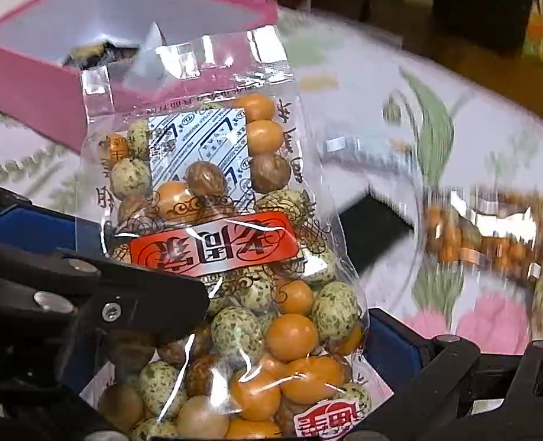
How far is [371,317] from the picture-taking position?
13.5cm

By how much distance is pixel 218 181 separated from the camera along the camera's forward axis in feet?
0.498

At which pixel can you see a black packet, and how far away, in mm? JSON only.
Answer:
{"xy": [377, 226], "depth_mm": 371}

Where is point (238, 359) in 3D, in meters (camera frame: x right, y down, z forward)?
(-0.009, 0.041, 0.125)

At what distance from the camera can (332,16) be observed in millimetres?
1392

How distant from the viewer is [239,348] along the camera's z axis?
12.7 cm

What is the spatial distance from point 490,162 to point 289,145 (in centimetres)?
36.0

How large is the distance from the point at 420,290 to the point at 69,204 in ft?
1.057

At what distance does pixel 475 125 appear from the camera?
1.554ft

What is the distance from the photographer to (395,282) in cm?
34.6

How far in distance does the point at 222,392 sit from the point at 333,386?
3.4 centimetres

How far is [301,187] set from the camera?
15.5cm

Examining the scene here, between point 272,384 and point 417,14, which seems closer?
point 272,384

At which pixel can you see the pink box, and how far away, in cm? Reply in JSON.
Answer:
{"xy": [34, 84], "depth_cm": 37.4}

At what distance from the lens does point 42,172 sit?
0.409 metres

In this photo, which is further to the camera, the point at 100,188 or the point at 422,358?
the point at 100,188

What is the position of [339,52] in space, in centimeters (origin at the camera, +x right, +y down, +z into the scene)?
(9.3, -22.2, 55.5)

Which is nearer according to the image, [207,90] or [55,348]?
[55,348]

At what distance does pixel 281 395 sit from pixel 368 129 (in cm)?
37.9
